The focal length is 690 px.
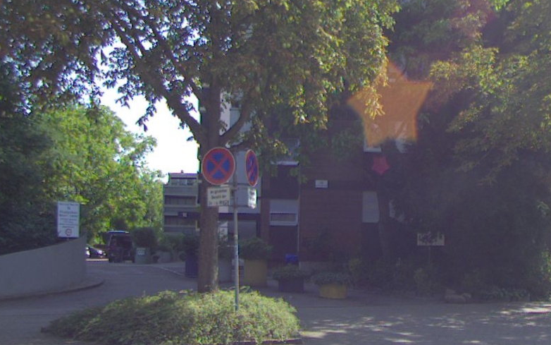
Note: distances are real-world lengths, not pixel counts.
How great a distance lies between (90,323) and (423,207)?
11.6m

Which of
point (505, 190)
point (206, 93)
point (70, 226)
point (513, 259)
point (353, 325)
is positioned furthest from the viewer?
point (70, 226)

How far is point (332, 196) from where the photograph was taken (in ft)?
92.7

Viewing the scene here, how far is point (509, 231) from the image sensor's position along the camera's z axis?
21.7 meters

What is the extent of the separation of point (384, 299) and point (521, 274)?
20.3 ft

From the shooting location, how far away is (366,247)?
1103 inches

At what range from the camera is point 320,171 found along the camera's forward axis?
28.3m

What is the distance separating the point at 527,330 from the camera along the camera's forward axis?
13.1m

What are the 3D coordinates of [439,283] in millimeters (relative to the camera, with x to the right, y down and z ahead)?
(5180, 3360, 21360)

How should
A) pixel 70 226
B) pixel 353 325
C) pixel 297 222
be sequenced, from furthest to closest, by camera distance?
pixel 297 222, pixel 70 226, pixel 353 325

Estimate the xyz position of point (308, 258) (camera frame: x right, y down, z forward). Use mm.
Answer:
(1401, 3356, 28010)

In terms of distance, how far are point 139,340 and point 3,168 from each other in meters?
15.1

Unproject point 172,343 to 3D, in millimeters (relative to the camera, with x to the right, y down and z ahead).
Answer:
(-1538, 2467, 10362)

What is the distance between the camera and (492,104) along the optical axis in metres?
18.2

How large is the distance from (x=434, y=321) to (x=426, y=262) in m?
7.36

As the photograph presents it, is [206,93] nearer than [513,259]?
Yes

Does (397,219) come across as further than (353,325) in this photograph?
Yes

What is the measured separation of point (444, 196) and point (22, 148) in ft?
47.8

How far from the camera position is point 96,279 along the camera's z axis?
84.3ft

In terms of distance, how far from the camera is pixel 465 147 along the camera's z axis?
2061 cm

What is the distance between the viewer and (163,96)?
1208 centimetres

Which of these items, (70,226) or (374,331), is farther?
(70,226)

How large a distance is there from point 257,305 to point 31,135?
1489 cm
